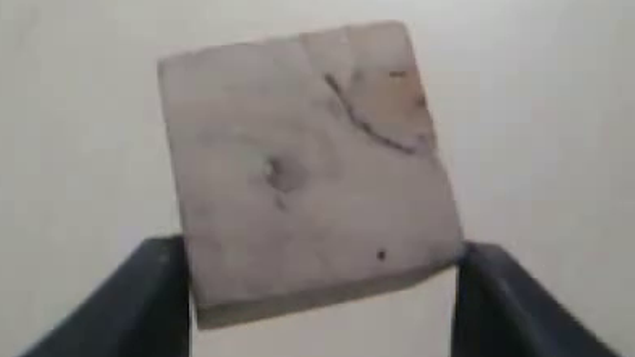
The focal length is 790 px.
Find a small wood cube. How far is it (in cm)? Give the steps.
Pixel: (315, 196)
Endpoints: (178, 193), (436, 146)
Apparent size = √((436 − 178)² + (193 − 146)²) = 262 px
True size ≈ 3.8 cm
Depth = focal length × true size ÷ apparent size = 790 × 3.8 ÷ 262 = 11.5 cm
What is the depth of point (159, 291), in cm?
10.2
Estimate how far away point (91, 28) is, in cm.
51.3
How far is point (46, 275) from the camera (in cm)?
43.3
